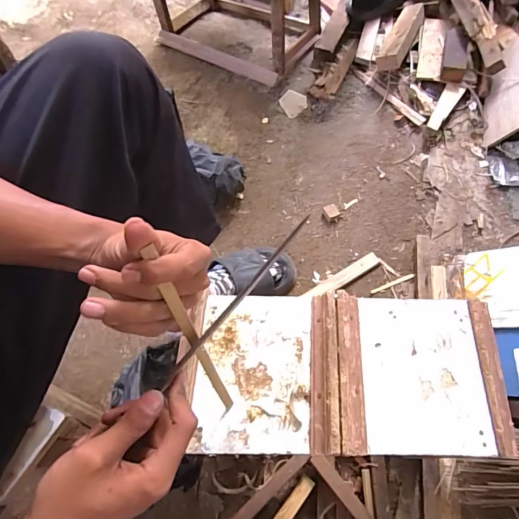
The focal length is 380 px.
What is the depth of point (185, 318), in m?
0.34
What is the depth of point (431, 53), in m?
1.18
